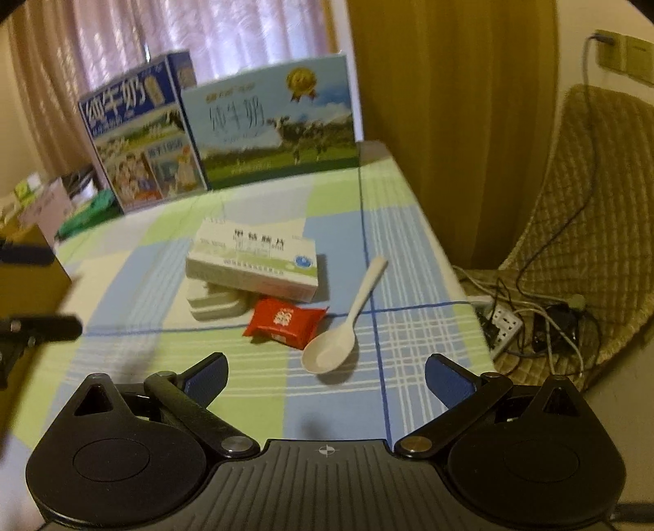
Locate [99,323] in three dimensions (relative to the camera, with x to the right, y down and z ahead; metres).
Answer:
(-0.300, 0.055, 0.322)

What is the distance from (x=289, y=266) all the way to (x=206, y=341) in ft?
0.36

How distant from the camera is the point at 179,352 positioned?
0.901 ft

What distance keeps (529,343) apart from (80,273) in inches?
35.64

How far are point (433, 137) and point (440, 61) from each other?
0.18m

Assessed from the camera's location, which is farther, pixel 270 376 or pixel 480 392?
pixel 270 376

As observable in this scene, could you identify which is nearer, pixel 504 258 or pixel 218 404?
pixel 218 404

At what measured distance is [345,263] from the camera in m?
0.33

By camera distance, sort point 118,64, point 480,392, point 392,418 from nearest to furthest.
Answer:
point 480,392 < point 392,418 < point 118,64

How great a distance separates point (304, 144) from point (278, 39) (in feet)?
3.32

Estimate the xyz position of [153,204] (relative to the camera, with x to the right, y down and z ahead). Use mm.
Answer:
(-354, -159, 542)

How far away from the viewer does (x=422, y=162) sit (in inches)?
25.11

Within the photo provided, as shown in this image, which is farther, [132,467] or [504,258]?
[504,258]

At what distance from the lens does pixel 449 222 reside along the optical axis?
75.4 centimetres

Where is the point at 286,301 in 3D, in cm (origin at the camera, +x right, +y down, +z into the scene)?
(-3.8, 1.9, 29.6)

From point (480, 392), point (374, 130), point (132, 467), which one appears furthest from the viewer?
point (374, 130)

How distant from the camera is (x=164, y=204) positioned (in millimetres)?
540

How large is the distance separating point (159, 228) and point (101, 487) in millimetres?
519

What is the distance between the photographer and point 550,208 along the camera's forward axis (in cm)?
55.7

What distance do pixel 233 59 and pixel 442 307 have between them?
4.673 ft

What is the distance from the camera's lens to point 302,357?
0.771 feet

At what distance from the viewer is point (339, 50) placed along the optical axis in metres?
0.71

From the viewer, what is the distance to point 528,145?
59.2 cm
